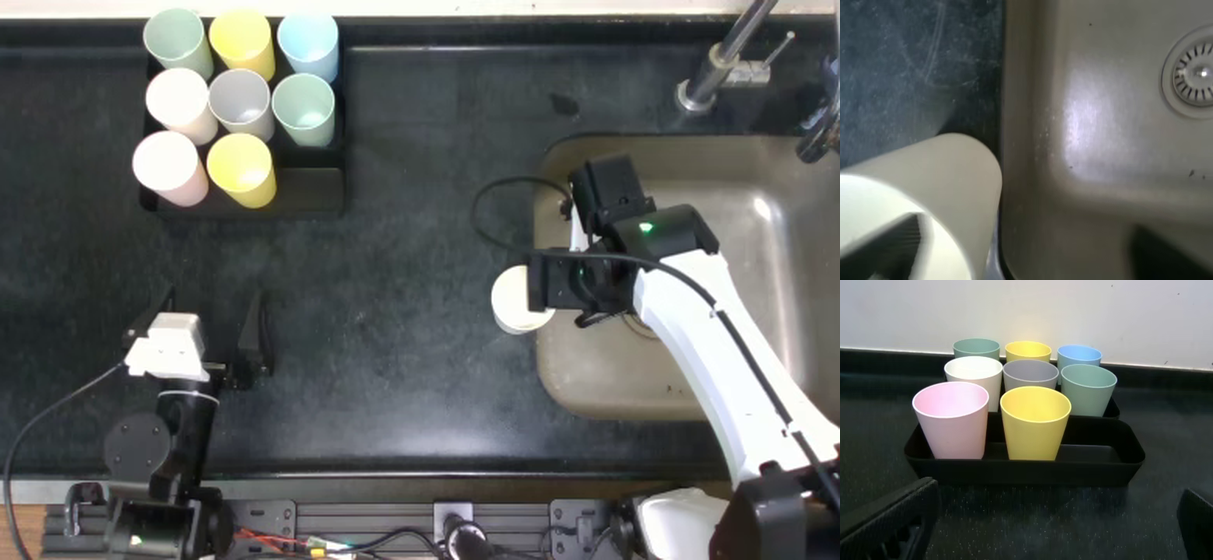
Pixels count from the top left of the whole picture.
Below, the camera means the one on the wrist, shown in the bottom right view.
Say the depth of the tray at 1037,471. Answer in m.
0.269 m.
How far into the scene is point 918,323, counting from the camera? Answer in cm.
It's 44.4 cm away.
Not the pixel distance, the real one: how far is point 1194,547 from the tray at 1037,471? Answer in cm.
About 19.8 cm.
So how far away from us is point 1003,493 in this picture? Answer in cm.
Roughly 27.9 cm.
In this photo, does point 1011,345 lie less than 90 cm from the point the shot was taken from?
Yes
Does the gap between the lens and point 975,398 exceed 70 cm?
No
